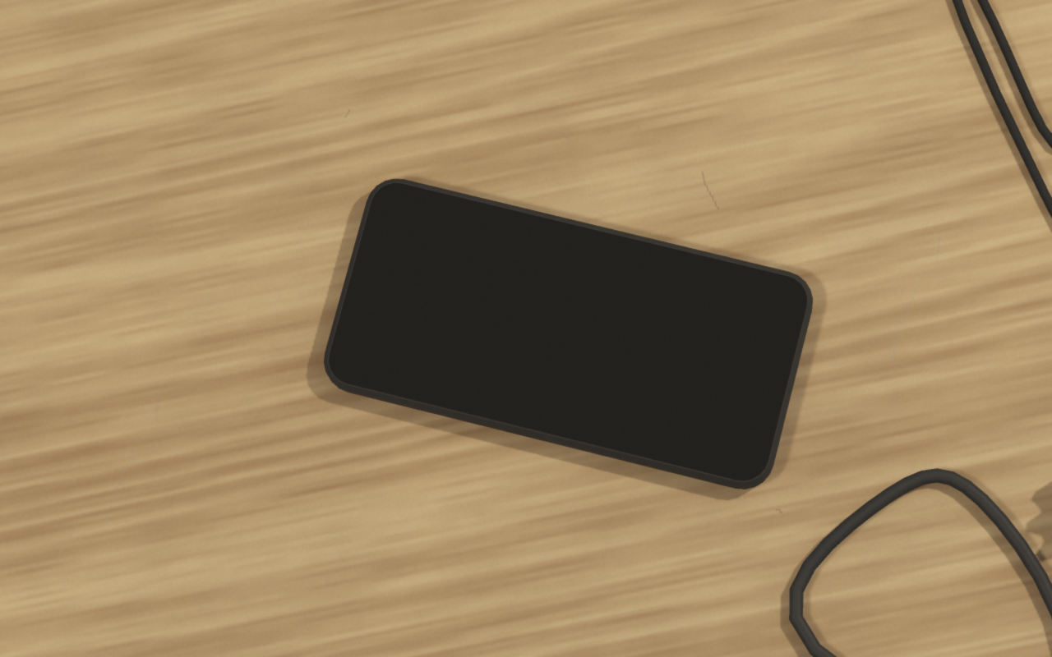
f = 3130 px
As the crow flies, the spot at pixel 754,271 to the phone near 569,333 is 6.6 cm.
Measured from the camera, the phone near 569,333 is 106.0 cm away.
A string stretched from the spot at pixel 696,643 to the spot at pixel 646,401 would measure 8.3 cm.
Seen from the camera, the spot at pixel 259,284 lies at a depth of 107.9 cm.
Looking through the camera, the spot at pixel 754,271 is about 106.0 cm away.
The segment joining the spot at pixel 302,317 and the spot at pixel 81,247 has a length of 8.2 cm.
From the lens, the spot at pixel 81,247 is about 108.5 cm away.
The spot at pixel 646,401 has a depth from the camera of 105.4 cm.
